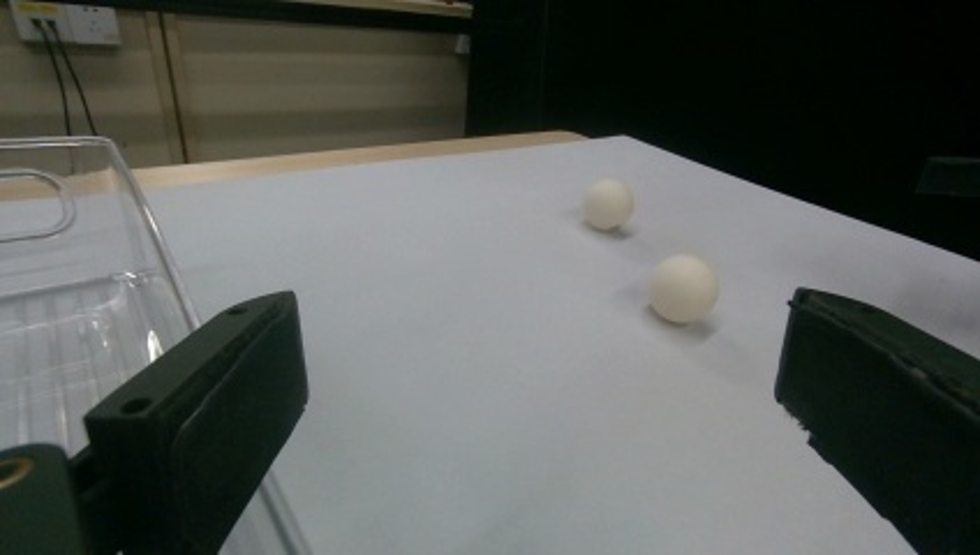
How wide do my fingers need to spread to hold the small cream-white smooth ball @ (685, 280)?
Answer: 1.4 inches.
